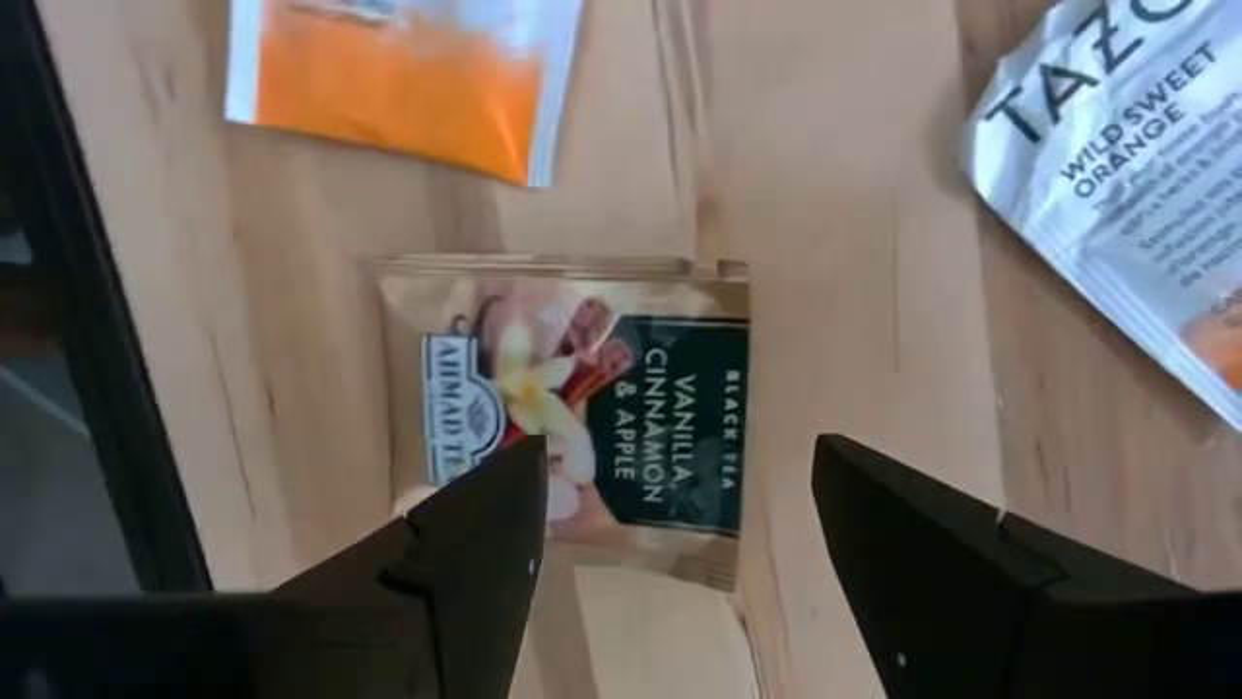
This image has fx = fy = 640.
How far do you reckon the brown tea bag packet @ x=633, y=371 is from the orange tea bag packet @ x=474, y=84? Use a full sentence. The real-world distance between the brown tea bag packet @ x=633, y=371 and the orange tea bag packet @ x=474, y=84 is approximately 63 mm.
